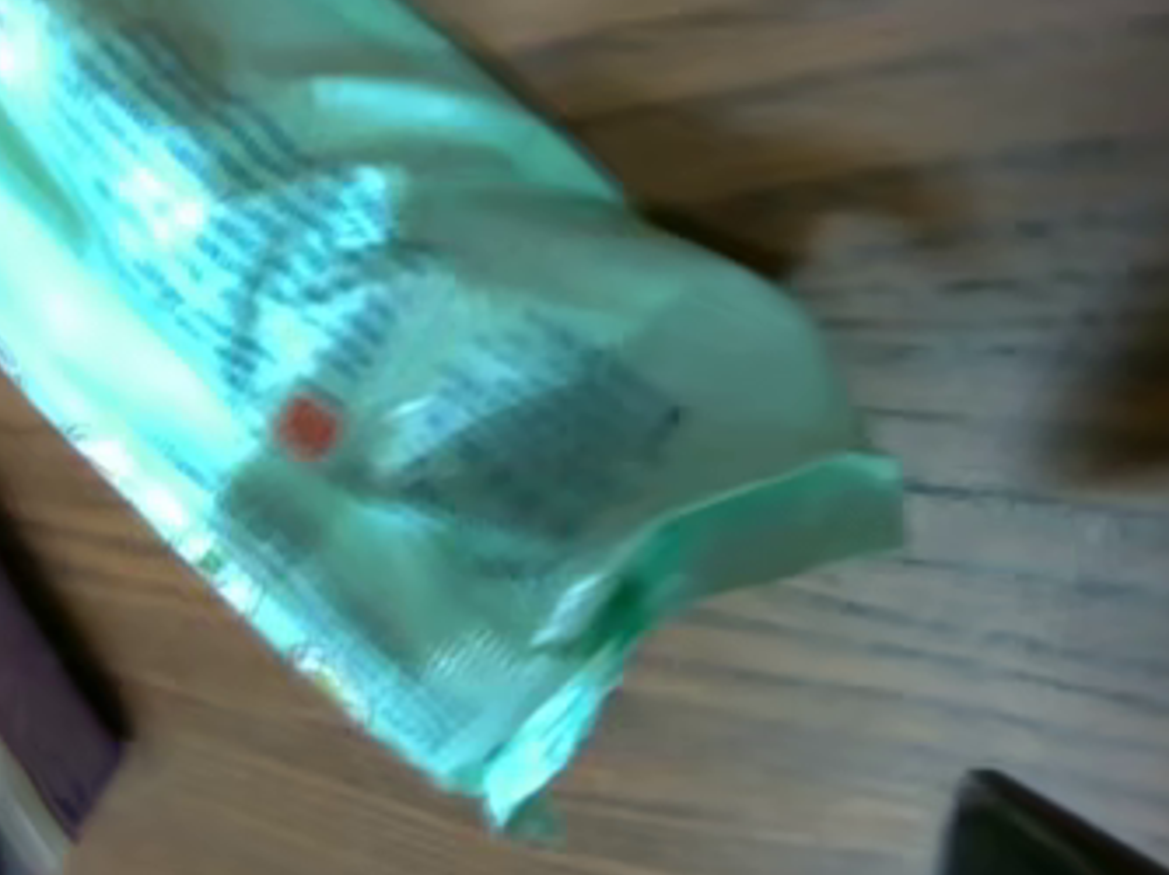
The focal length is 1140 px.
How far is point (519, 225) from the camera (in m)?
0.102
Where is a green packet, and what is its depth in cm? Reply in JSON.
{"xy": [474, 421], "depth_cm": 9.9}
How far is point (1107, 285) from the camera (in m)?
0.093
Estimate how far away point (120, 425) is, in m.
0.119
